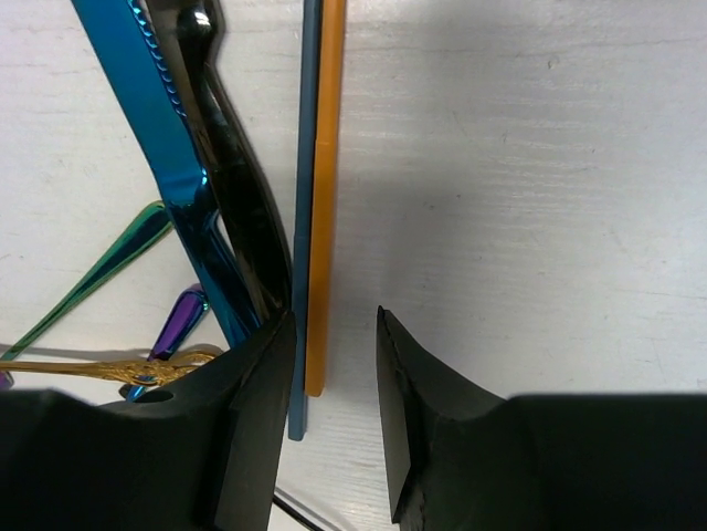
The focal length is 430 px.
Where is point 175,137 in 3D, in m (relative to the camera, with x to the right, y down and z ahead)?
(-0.055, -0.041, 0.133)

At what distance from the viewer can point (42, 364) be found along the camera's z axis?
0.206 meters

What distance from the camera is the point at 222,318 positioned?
0.546 feet

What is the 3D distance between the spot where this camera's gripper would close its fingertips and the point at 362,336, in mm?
18

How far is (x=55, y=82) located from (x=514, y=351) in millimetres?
175

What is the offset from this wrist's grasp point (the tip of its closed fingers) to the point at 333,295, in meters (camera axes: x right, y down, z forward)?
(-0.001, -0.008, 0.006)

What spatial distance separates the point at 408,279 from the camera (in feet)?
0.480

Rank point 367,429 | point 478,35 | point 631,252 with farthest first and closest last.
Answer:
point 367,429 > point 631,252 > point 478,35

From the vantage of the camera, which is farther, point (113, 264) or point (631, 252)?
point (113, 264)

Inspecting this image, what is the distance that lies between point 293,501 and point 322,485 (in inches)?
1.00

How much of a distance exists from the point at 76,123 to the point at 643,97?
0.166 meters

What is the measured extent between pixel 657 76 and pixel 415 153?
0.061 m

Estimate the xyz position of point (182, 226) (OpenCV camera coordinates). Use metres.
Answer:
(-0.059, -0.016, 0.150)

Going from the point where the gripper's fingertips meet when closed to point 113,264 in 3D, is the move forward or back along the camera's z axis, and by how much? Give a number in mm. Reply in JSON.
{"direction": "forward", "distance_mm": 19}

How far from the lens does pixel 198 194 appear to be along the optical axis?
0.142 metres

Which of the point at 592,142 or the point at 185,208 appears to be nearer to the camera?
the point at 592,142

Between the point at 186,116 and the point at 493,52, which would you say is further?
the point at 186,116

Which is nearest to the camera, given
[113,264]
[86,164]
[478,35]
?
[478,35]

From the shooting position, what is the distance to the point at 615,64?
0.104 meters

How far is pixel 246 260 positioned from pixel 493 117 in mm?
91

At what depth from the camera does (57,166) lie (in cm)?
15.0

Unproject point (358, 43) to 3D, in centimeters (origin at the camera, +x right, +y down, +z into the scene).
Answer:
(0.1, -6.0, 11.3)

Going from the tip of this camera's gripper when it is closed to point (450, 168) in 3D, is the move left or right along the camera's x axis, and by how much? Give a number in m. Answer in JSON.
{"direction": "right", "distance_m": 0.034}

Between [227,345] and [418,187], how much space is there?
102 mm

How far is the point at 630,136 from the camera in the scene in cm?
11.1

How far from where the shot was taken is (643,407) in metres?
0.033

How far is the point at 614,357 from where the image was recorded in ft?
0.480
